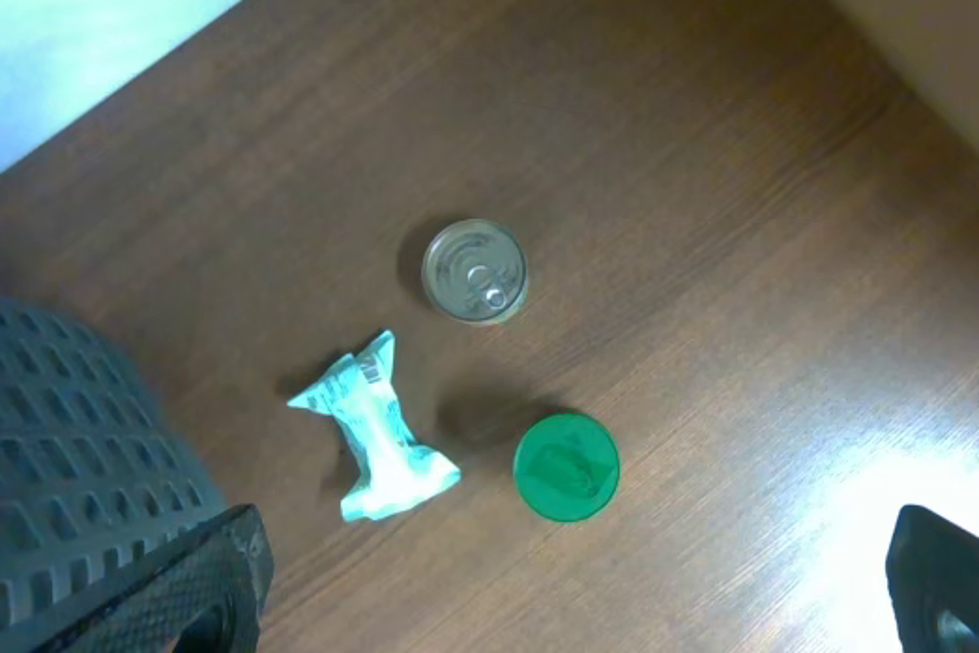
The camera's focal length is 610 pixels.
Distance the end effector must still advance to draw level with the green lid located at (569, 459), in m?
0.229 m
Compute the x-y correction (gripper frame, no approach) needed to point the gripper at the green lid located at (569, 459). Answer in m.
left: 0.009 m, down: 0.164 m
